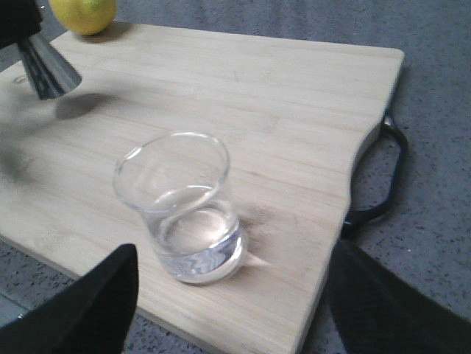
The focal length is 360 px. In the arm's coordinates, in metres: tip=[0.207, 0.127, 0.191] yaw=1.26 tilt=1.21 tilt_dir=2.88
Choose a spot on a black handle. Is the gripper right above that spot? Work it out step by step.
Black handle: pixel (357, 217)
Where the gripper would land: (261, 341)
Error right in the image ≈ 0.057 m
Error up in the image ≈ 0.062 m
Image right, in the arm's axes = (cos(yaw), sin(yaw)) = (cos(1.26), sin(1.26)) = (0.306, 0.952)
Image up, in the arm's axes = (-sin(yaw), cos(yaw)) = (-0.952, 0.306)
Move = error right × image right + error up × image up = 0.057 × (0.306, 0.952) + 0.062 × (-0.952, 0.306) = (-0.042, 0.073) m
Goal = tip + move = (0.207, 0.127) + (-0.042, 0.073) = (0.165, 0.200) m
Distance to move = √((-0.042)² + 0.073²) = 0.084 m
Lined up (within 0.02 m)? 0.084 ≥ 0.02, so no
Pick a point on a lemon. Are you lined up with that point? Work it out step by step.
Lemon: pixel (85, 18)
Where the gripper would land: (261, 341)
Error right in the image ≈ -0.151 m
Error up in the image ≈ 0.319 m
Image right, in the arm's axes = (cos(yaw), sin(yaw)) = (cos(1.26), sin(1.26)) = (0.306, 0.952)
Image up, in the arm's axes = (-sin(yaw), cos(yaw)) = (-0.952, 0.306)
Move = error right × image right + error up × image up = -0.151 × (0.306, 0.952) + 0.319 × (-0.952, 0.306) = (-0.350, -0.046) m
Goal = tip + move = (0.207, 0.127) + (-0.350, -0.046) = (-0.143, 0.081) m
Distance to move = √((-0.350)² + (-0.046)²) = 0.353 m
Lined up (within 0.02 m)? 0.353 ≥ 0.02, so no
